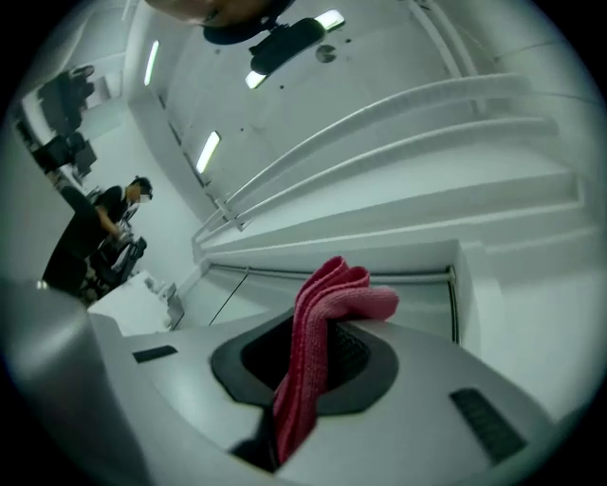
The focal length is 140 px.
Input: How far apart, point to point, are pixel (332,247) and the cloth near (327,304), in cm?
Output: Roughly 73.5 cm in a straight line.
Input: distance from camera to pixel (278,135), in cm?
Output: Around 183.0 cm.
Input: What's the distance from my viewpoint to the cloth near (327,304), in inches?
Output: It's 3.2 in away.
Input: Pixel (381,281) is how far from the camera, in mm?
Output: Somewhere near 684 mm.
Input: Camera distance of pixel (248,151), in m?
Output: Close to 2.198 m.
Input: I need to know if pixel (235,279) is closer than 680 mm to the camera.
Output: No
